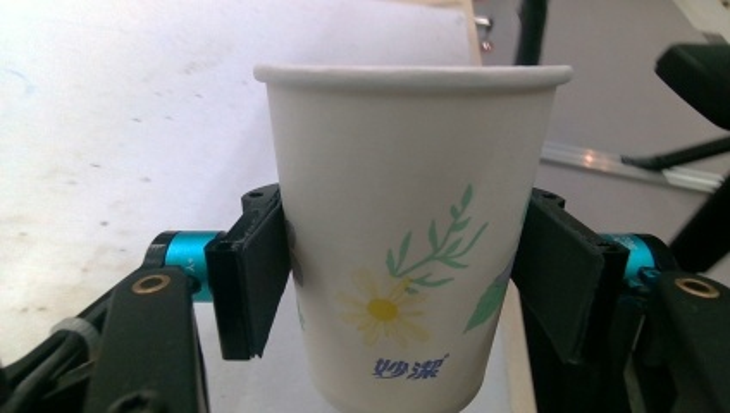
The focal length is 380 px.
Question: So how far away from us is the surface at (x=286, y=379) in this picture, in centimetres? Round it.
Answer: 15cm

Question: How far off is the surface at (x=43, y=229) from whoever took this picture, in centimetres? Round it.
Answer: 18cm

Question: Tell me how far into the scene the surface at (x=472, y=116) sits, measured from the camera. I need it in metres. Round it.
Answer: 0.06m

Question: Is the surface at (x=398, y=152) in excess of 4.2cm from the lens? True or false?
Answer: true

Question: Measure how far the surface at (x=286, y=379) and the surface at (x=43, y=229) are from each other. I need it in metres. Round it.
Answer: 0.14m

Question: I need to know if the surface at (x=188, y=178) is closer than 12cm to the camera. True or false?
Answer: false

